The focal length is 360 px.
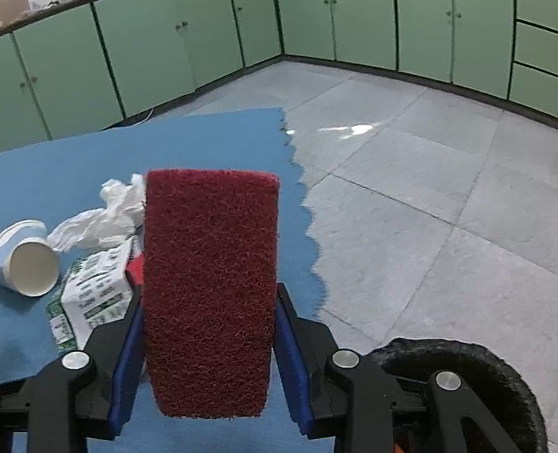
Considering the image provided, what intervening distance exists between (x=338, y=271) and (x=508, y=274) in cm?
51.9

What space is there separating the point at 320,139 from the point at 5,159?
1.247m

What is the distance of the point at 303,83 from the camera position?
2.099 metres

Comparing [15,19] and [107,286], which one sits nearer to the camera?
[107,286]

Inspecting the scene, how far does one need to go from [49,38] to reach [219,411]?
1809 mm

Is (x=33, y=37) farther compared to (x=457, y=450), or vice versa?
(x=33, y=37)

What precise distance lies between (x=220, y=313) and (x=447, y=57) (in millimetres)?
2166

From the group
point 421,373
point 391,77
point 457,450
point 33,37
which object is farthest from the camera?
point 391,77

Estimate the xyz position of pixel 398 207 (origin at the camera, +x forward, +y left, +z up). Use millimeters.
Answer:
(1119, -396, 55)

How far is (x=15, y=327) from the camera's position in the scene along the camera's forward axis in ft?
0.742

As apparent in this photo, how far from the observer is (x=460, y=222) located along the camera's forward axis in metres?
1.042

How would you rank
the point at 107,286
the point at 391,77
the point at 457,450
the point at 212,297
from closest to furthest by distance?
the point at 457,450 < the point at 212,297 < the point at 107,286 < the point at 391,77

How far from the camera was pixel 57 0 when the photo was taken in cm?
137.9

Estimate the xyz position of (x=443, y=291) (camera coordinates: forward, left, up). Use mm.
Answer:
(855, -440, -175)

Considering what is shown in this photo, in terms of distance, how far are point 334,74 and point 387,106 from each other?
640 mm

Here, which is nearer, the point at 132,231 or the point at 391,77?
the point at 132,231

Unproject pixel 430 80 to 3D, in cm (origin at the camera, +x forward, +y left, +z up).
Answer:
(189.8, -96.4, 85.2)

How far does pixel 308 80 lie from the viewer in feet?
6.973

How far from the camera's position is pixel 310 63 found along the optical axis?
2407mm

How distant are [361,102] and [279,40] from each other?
107.3cm

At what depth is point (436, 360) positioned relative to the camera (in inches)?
16.38

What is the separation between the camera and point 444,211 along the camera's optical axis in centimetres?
108.7

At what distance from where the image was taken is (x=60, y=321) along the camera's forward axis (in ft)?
0.670
